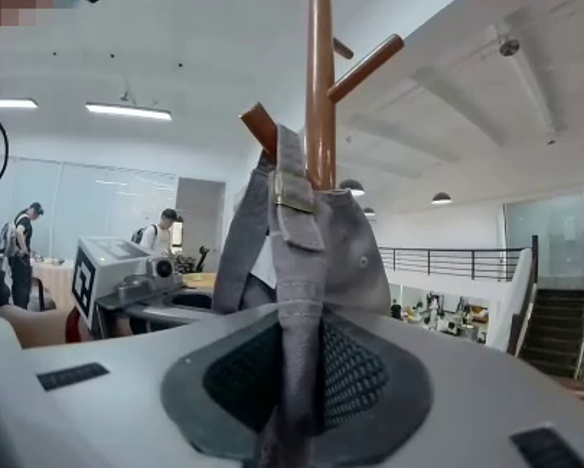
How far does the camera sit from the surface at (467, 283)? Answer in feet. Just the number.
14.1

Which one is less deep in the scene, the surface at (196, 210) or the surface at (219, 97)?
surface at (219, 97)

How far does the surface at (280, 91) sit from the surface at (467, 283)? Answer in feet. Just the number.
18.4

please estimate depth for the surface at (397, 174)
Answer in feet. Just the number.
16.0

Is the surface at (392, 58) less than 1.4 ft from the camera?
no

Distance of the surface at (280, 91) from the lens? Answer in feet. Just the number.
6.7

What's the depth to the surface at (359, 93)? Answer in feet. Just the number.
3.2

